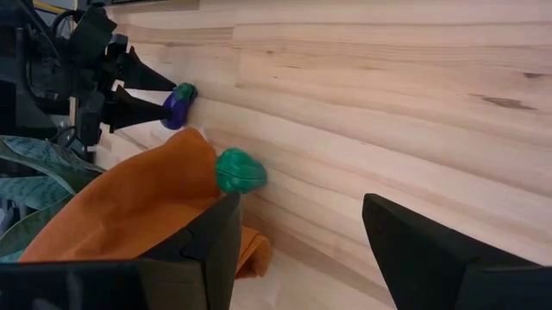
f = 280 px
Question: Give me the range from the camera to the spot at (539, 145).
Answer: 7.0 inches

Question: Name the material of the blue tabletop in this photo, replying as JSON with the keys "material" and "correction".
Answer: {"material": "wood", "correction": "The tabletop is not blue; it is a light, natural wood colour."}

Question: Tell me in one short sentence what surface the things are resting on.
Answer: They are on a light wooden surface with visible grain.

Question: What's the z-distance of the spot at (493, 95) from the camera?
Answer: 7.5 inches

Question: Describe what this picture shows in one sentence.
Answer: A wooden surface seen from a gripper's camera holds an orange cloth, a green object beside it, and a small purple and green object by the tips of another black gripper.

